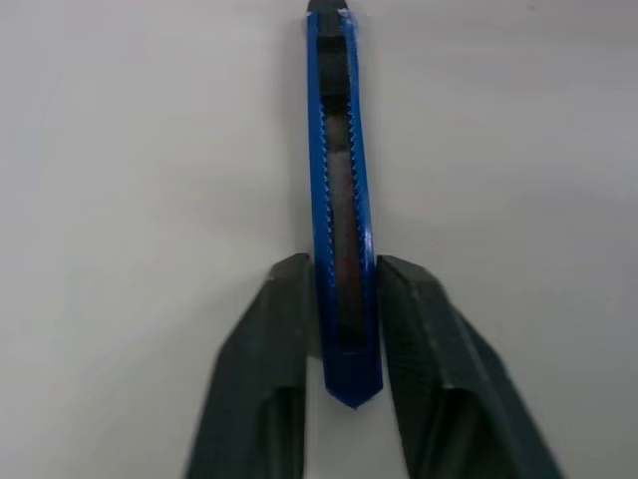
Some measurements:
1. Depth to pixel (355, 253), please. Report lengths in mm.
About 94 millimeters.
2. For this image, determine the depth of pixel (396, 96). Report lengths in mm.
110 millimeters, roughly.
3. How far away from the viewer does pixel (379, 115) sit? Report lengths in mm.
The camera is 108 millimeters from pixel (379, 115).
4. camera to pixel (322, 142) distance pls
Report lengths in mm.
Around 100 millimeters.
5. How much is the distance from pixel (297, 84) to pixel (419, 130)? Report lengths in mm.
Somewhere around 37 millimeters.
